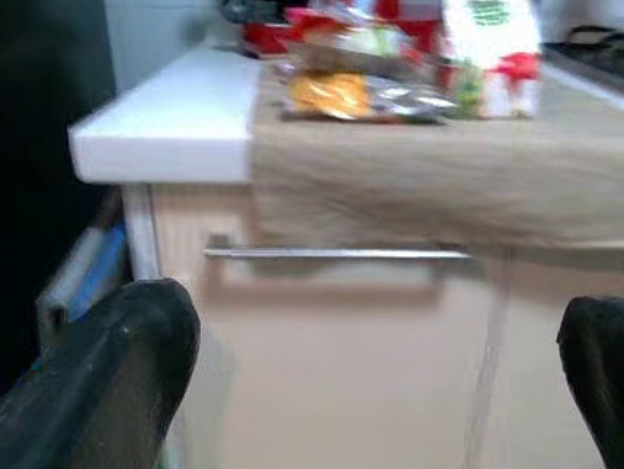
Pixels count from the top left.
Q: Depth of the spot at (194, 22) from the viewer? Measure in meters.
A: 0.928 meters
Q: Please determine how far apart the spot at (307, 76) and the spot at (204, 136) are. Measure in meters.
A: 0.098 meters
Q: Check whether the distance from the camera to the spot at (204, 136) is below 0.8 meters.
A: yes
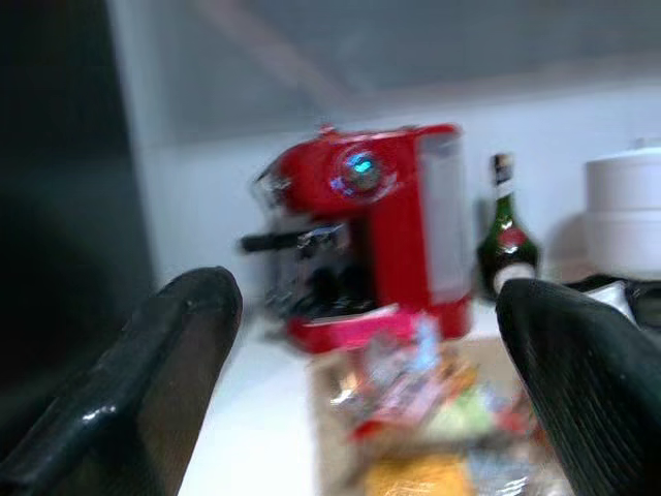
Q: Depth of the spot at (334, 382) from the viewer? Measure in meters.
A: 0.444 meters
Q: Please determine how far apart the spot at (635, 224) and the spot at (334, 382) are. Measure in meters.
A: 0.424 meters
Q: Check whether the distance from the camera to the spot at (588, 424) is below 0.04 meters.
A: no
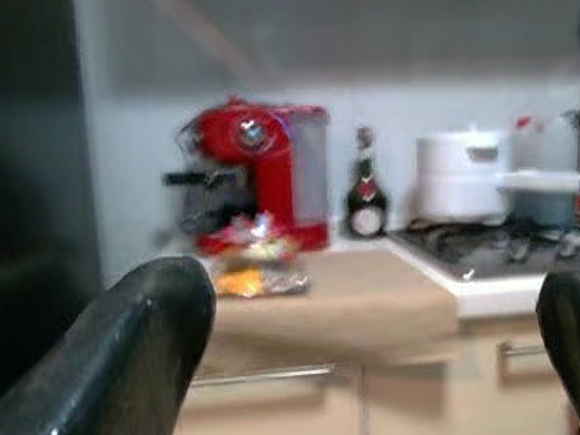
Q: Depth of the spot at (362, 314) from the viewer? Measure in meters.
A: 0.628 meters
Q: Please determine how far apart the spot at (153, 310) and the spot at (275, 245) are. Measure in meters.
A: 0.617 meters
Q: Check whether the distance from the camera to the spot at (275, 245) is below 0.3 meters.
A: no
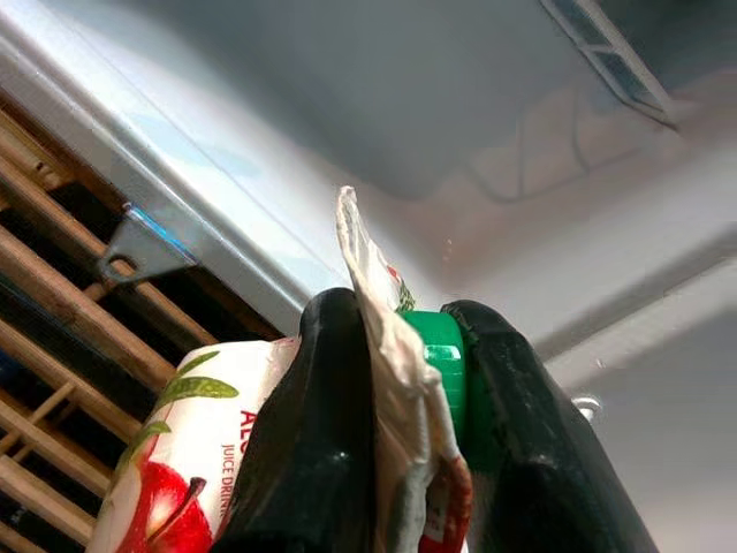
Q: Depth of the spot at (393, 187) from the viewer? Measure in meters.
A: 0.385 meters
Q: Please determine how far apart the spot at (446, 192) and the spot at (419, 227) are. Measure in meters.
A: 0.040 meters
Q: Check whether the distance from the camera to the spot at (42, 80) is below 0.4 meters.
A: yes
